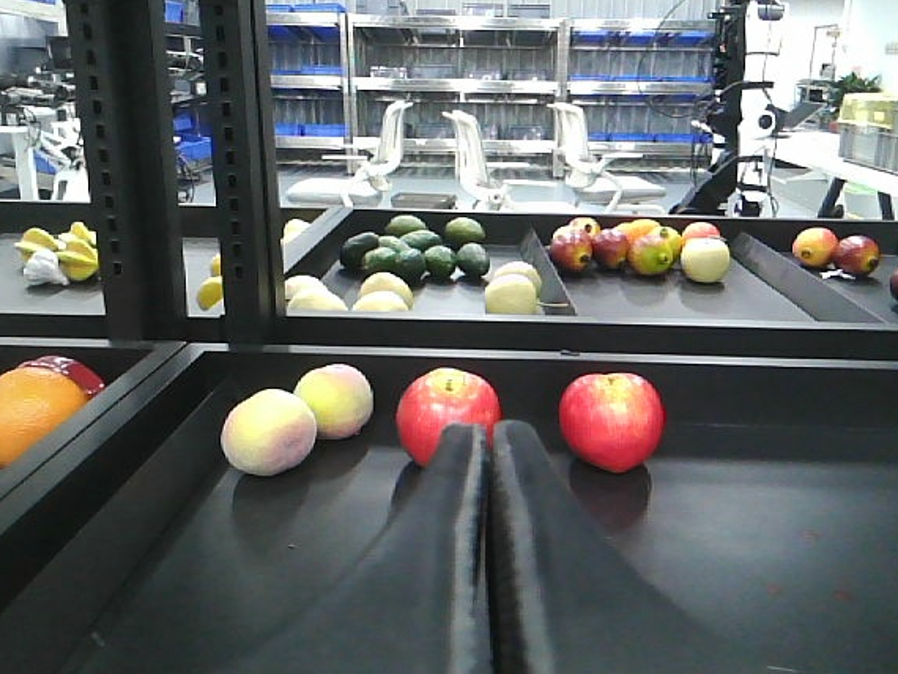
Prompt: Can you tell whether the bright pink-red apple near [610, 411] is broader than 20 centimeters? Format: JSON
Response: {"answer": false}

Prompt: For the log: distance between the orange near [29, 400] and the bright pink-red apple near [610, 411]? I need it in centimeters. Format: JSON
Response: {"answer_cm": 50.8}

